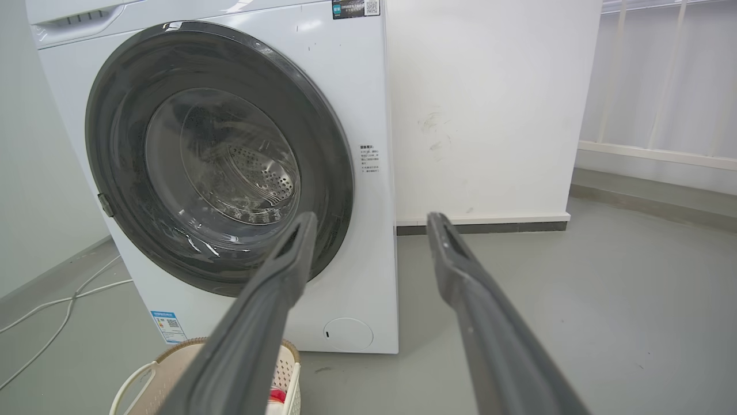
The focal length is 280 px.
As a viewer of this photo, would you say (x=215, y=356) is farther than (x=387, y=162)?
No

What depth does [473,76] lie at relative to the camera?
36.83 inches

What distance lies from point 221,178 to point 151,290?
344mm

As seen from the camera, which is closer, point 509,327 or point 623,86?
point 509,327

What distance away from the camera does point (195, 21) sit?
384mm

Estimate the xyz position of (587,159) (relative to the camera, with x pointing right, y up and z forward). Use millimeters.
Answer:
(1165, 235, 1481)

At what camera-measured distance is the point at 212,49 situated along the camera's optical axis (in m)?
0.394

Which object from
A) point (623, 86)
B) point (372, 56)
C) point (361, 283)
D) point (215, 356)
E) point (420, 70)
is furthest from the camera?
point (623, 86)

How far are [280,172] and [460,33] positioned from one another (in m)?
0.745

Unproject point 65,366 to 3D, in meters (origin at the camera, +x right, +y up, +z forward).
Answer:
(-0.829, -0.447, 0.734)

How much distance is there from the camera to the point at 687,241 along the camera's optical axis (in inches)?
38.37

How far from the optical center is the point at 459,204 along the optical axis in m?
1.129

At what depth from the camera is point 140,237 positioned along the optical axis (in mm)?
555

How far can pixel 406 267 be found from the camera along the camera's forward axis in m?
1.015

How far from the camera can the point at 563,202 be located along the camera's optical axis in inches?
42.83

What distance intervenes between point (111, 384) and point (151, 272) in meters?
0.333

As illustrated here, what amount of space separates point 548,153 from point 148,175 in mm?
1182

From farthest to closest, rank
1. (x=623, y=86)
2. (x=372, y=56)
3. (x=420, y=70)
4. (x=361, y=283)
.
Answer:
(x=623, y=86) → (x=420, y=70) → (x=361, y=283) → (x=372, y=56)

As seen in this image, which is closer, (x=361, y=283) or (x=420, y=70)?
(x=361, y=283)

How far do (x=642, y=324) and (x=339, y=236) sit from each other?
818 millimetres

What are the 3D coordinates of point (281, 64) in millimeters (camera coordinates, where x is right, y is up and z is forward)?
(-116, 190, 385)

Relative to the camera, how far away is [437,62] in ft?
3.047

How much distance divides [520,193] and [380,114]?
86.4cm
